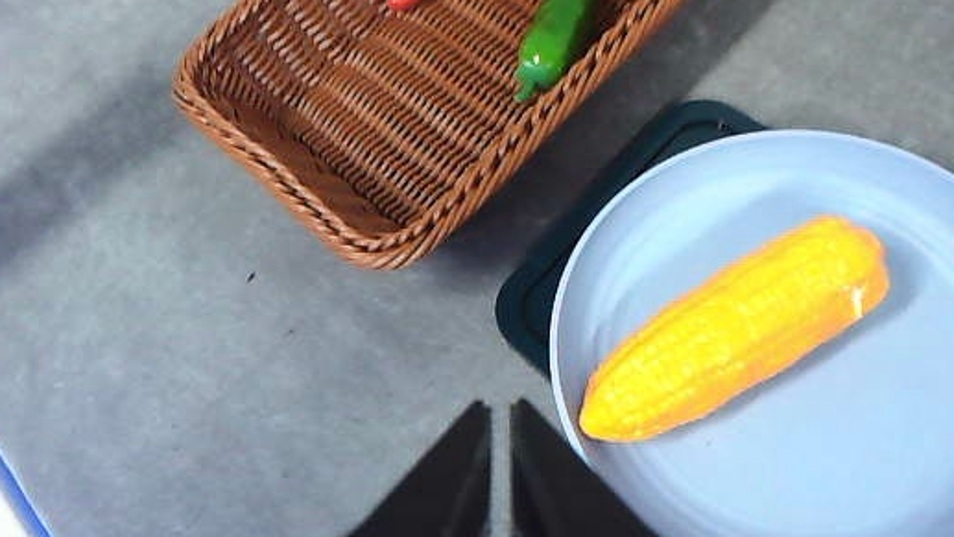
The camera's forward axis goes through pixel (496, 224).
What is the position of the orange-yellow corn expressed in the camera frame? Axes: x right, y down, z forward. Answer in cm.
(10.8, 3.0, 31.9)
